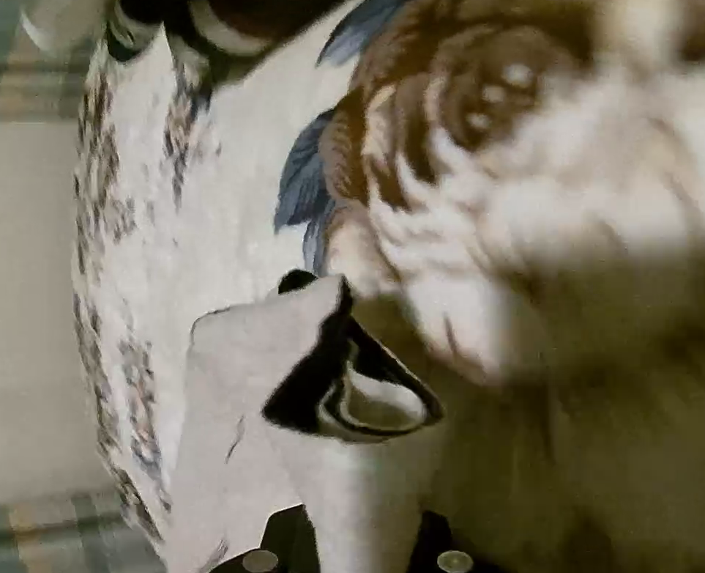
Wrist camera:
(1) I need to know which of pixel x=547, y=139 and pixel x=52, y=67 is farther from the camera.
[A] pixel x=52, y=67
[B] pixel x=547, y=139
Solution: A
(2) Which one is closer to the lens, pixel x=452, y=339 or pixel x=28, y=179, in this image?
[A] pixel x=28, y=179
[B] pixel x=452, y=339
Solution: B
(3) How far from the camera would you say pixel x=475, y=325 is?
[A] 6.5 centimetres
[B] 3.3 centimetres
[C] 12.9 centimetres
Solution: C
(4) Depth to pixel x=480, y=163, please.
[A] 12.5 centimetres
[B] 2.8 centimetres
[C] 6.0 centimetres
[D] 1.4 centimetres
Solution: A
